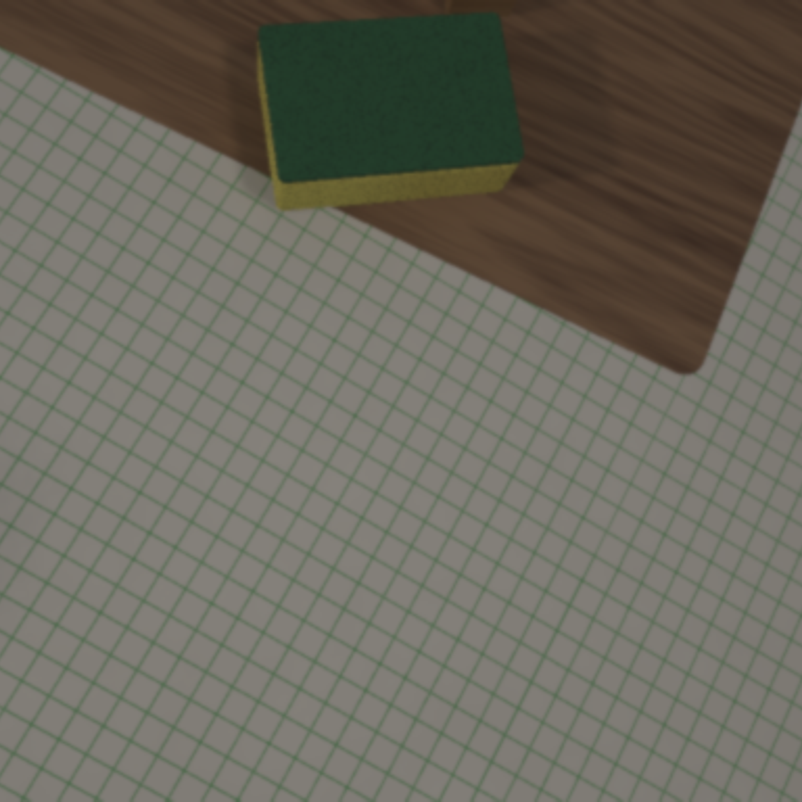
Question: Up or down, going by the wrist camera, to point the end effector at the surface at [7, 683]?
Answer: down

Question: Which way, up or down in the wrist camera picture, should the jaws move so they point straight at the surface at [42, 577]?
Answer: down

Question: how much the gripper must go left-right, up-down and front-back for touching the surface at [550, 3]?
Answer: right by 7.7 cm, up by 0.2 cm, forward by 43.1 cm

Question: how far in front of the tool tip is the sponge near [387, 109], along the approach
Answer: 34.0 cm

